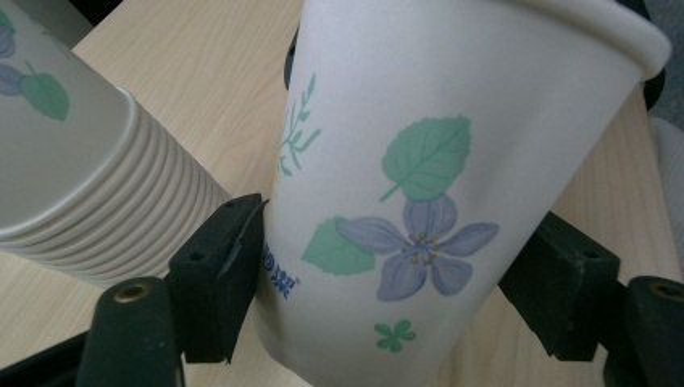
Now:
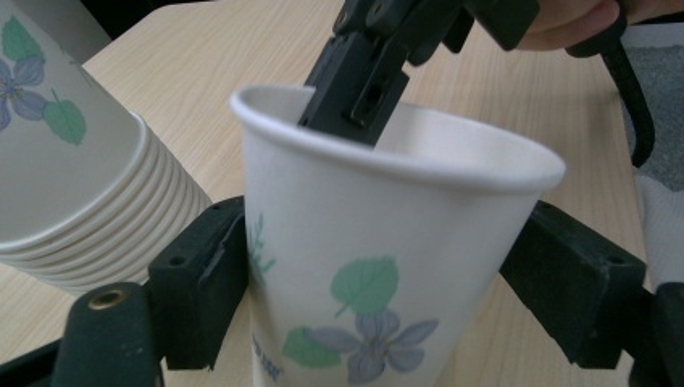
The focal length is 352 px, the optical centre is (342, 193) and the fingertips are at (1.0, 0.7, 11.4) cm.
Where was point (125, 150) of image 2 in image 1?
[114, 126]
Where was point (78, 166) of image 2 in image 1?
[66, 144]
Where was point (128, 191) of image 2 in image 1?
[123, 167]
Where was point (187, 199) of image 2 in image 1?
[187, 176]
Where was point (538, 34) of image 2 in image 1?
out of view
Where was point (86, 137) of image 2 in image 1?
[71, 113]
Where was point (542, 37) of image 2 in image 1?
out of view
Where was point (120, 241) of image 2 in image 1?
[120, 221]
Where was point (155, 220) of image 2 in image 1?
[155, 197]
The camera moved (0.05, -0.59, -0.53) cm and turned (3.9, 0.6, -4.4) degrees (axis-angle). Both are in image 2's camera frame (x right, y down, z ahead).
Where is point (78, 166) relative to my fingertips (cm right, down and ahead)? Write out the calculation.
Match in image 1: (66, 144)
Lens distortion: small
With the camera's turn undone = (66, 144) rotated by (-3.9, -0.6, 4.4) degrees = (66, 147)
Disparity in y = 147 − 166 = -19 px
Pixels from centre = 147 − 193 = -46 px
Depth = (focal length × move down − pixels from centre × move ahead) ÷ disparity = (352 × (-0.59) − (-46) × (-0.53)) ÷ (-19) = (-207.68 − 24.38) ÷ (-19) = -232.06 ÷ (-19) = 12.2 cm
Right of the camera ≈ -9.3 cm
Down from the camera ≈ -0.9 cm
Offset = (right, down, depth) − fingertips = (-9.3, -0.9, 12.2) − (1.0, 0.7, 11.4) = (-10.3, -1.6, 0.8) cm
Between the fingers? no
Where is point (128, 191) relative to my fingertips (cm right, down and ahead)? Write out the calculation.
Match in image 1: (123, 167)
Lens distortion: small
With the camera's turn undone = (123, 167) rotated by (-3.9, -0.6, 4.4) degrees = (121, 174)
Disparity in y = 174 − 191 = -17 px
Pixels from centre = 174 − 193 = -19 px
Depth = (focal length × move down − pixels from centre × move ahead) ÷ disparity = (352 × (-0.59) − (-19) × (-0.53)) ÷ (-17) = (-207.68 − 10.07) ÷ (-17) = -217.75 ÷ (-17) = 12.8 cm
Right of the camera = (x − centre x) × depth ÷ focal length = (128 − 342) × 12.8 ÷ 352 = -7.8 cm
Down from the camera = (y − centre y) × depth ÷ focal length = (191 − 193) × 12.8 ÷ 352 = -0.1 cm
Offset = (right, down, depth) − fingertips = (-7.8, -0.1, 12.8) − (1.0, 0.7, 11.4) = (-8.8, -0.8, 1.4) cm
Between the fingers? no
